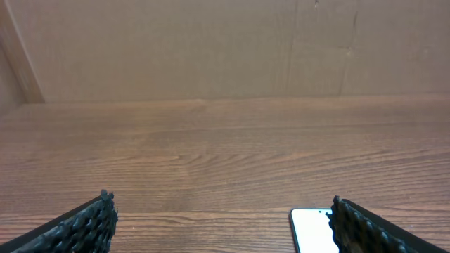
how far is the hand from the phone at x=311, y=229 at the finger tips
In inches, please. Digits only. 8.8
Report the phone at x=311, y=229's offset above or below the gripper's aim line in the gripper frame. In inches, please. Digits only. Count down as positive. 6.2
